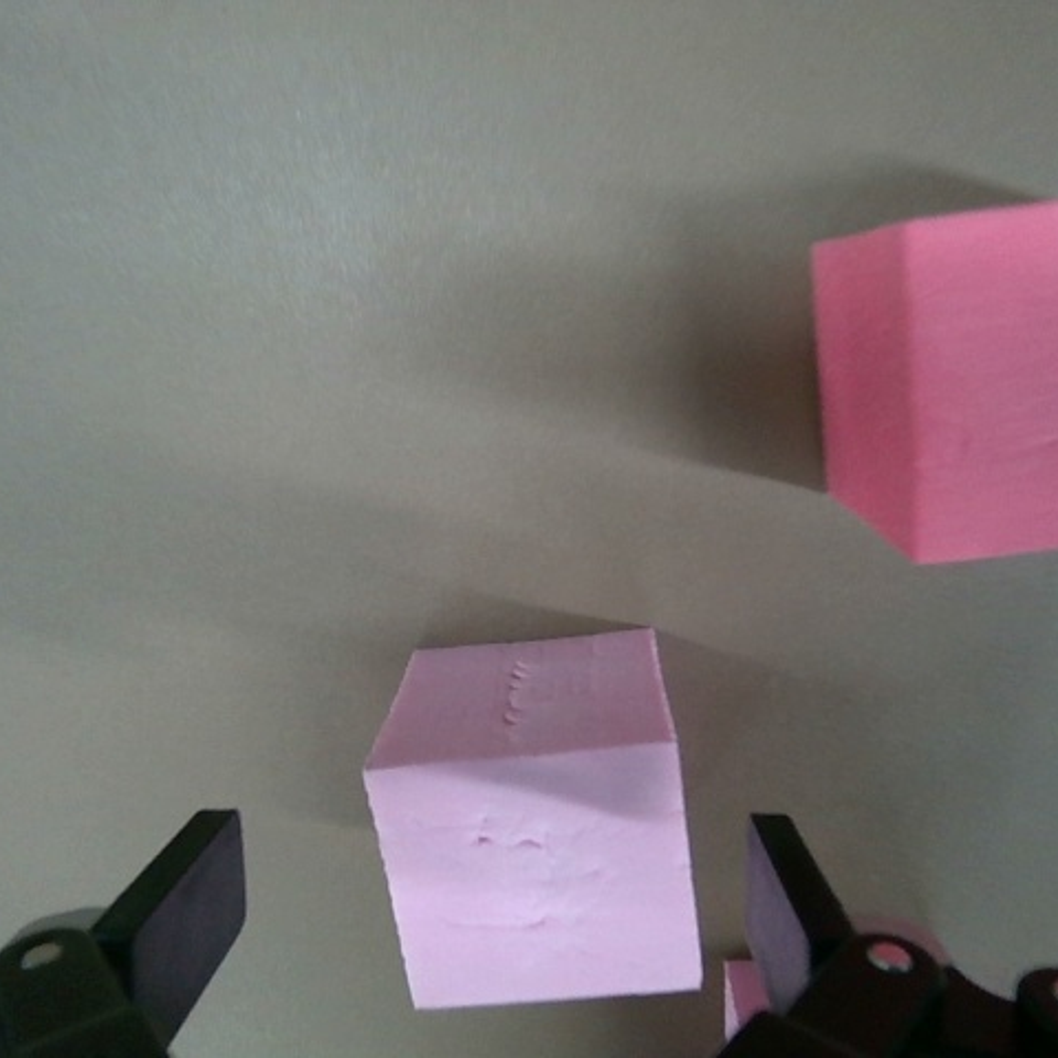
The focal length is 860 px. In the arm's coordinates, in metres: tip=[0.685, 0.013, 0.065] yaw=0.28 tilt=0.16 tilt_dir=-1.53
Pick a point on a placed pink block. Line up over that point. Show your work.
Placed pink block: pixel (523, 776)
Spot straight below the gripper: (497, 833)
Error right in the image ≈ 0.005 m
Error up in the image ≈ 0.013 m
Image right, in the arm's axes = (cos(yaw), sin(yaw)) = (cos(0.28), sin(0.28)) = (0.961, 0.276)
Image up, in the arm's axes = (-sin(yaw), cos(yaw)) = (-0.276, 0.961)
Move = error right · image right + error up · image up = 0.005 · (0.961, 0.276) + 0.013 · (-0.276, 0.961) = (0.001, 0.014) m
Target = tip + move = (0.685, 0.013) + (0.001, 0.014) = (0.686, 0.027) m
Distance to move = √(0.001² + 0.014²) = 0.014 m
Lined up before the move (within 0.02 m)? 0.014 < 0.02, so yes
